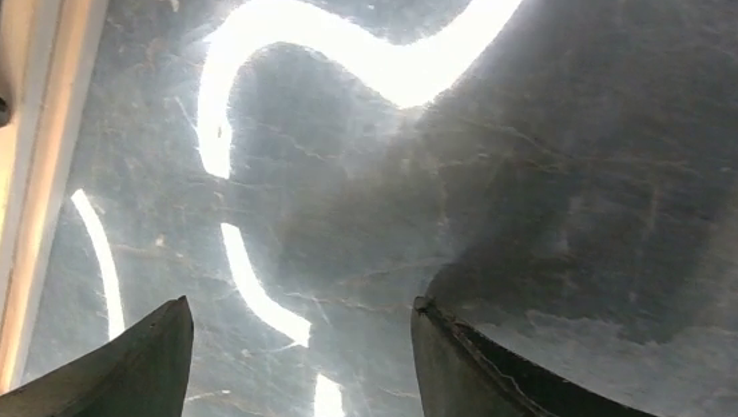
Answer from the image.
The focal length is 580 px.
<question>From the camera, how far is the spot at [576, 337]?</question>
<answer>About 14.0 cm</answer>
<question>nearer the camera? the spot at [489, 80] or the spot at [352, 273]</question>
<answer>The spot at [489, 80]</answer>
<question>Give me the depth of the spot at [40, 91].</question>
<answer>About 18.5 cm</answer>
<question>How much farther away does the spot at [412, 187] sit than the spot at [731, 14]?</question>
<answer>About 3.3 cm</answer>
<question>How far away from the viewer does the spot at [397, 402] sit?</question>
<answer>About 16.5 cm</answer>
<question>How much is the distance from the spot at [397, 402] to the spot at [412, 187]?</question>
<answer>About 6.4 cm</answer>
